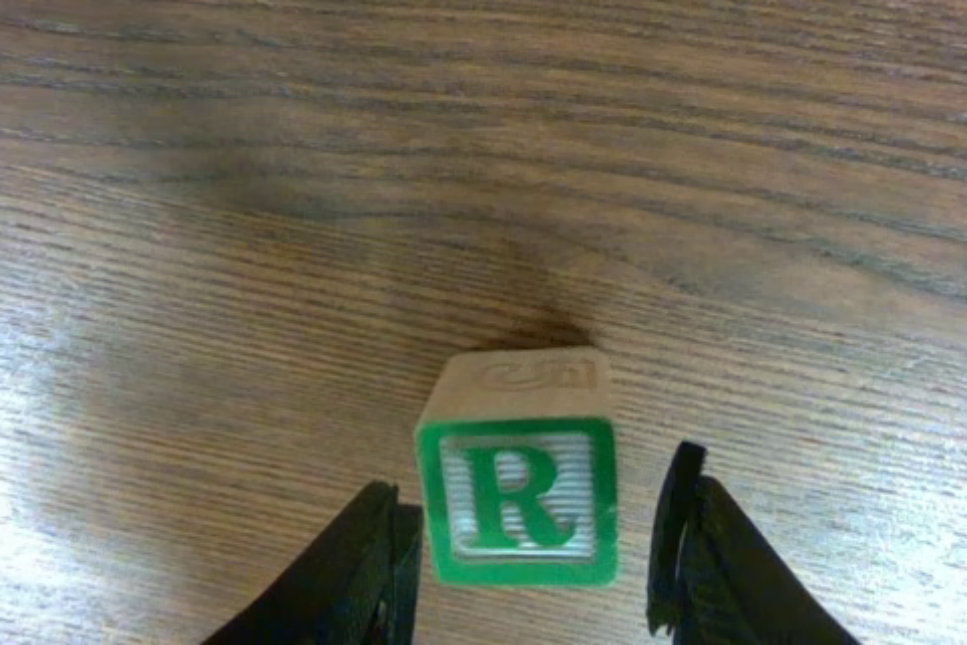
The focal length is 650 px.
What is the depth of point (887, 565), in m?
0.132
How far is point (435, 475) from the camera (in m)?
0.096
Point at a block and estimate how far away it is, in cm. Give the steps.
Location: (515, 441)
Opposite edges: (421, 467), (616, 467)
Apparent size = 616 − 421 = 195 px
Real size ≈ 2.8 cm
Depth = focal length × real size / apparent size = 650 × 2.8 / 195 = 9.3 cm
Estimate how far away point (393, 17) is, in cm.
11.4
